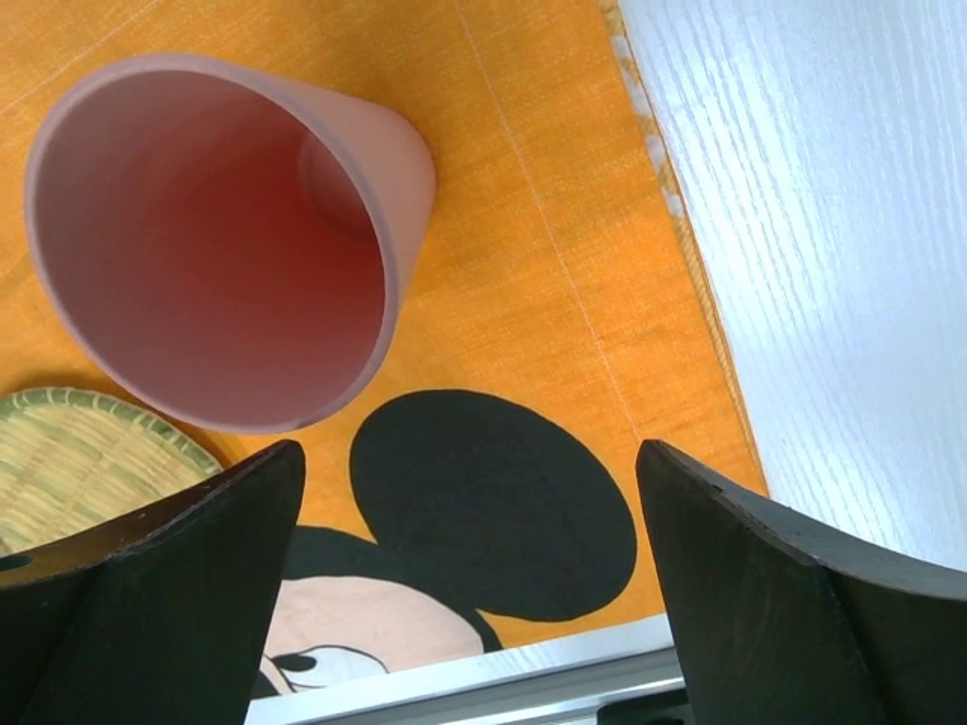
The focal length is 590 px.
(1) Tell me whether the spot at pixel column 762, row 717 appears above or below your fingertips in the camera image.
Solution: Below
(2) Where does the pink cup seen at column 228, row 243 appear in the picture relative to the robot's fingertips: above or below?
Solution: Above
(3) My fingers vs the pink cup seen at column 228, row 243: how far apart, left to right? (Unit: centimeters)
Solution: Left by 7.9 centimeters
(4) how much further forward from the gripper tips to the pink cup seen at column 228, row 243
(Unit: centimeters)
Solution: 7.4 centimeters
